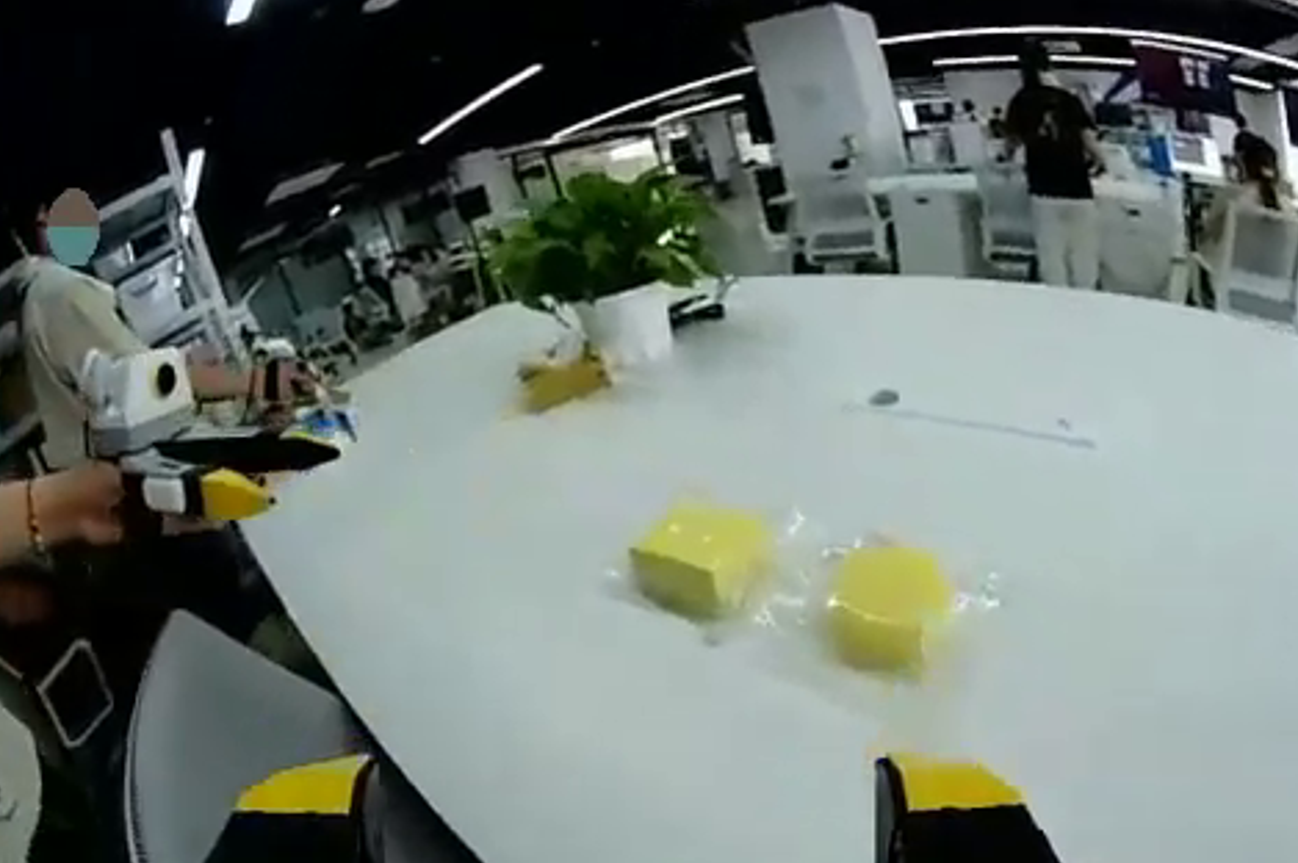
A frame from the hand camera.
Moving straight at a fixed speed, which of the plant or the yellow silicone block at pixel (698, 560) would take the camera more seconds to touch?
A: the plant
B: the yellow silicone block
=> A
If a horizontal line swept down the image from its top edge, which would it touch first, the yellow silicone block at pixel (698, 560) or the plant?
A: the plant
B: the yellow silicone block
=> A
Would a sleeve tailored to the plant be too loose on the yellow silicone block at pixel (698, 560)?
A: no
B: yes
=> B
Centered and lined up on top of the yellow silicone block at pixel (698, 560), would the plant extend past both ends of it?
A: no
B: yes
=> B
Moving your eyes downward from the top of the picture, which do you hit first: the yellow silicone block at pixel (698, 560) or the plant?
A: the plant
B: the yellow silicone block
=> A
